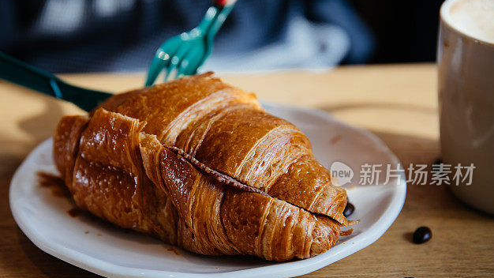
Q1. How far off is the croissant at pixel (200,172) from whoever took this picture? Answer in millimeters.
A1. About 375 millimetres.

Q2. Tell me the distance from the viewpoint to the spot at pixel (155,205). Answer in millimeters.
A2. Roughly 402 millimetres from the viewpoint.

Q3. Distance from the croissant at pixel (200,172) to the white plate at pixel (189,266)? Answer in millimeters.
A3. Somewhere around 45 millimetres.

